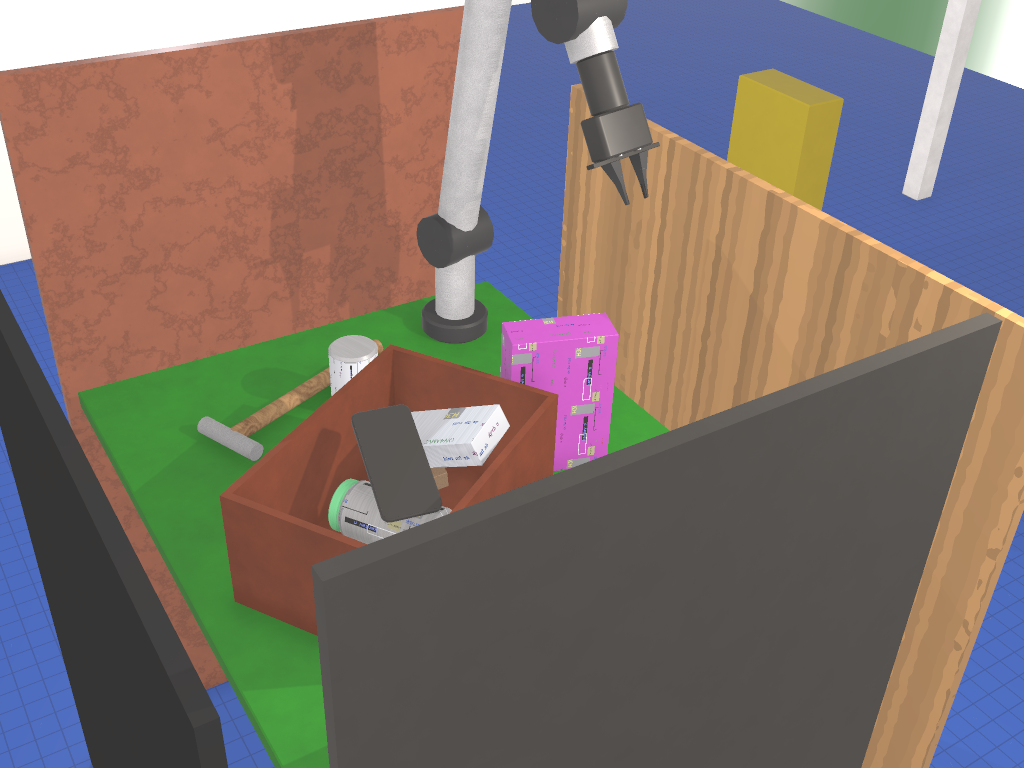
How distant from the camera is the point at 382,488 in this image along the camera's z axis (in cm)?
139.5

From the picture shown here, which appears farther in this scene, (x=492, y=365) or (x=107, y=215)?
(x=492, y=365)

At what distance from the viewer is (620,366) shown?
83.93 inches

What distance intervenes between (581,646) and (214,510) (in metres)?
0.69

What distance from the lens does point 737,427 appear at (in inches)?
40.28

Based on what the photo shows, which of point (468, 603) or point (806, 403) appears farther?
point (806, 403)

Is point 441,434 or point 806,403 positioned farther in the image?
point 441,434

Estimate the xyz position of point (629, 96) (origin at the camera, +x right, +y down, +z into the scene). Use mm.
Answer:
(557, -1363, 5390)

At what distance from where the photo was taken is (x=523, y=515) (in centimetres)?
92.2

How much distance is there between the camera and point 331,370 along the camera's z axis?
170.9 centimetres

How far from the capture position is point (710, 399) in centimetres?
192.2

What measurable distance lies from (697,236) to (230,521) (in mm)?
896

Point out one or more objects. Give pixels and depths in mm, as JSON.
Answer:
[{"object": "box", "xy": [569, 374], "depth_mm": 1560}]

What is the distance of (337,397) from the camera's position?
1491 mm

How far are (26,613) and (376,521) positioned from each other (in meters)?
1.47

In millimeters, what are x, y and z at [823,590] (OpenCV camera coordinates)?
(347, 230, 1268)

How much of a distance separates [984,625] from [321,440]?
70.01 inches

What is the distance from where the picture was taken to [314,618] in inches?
53.35
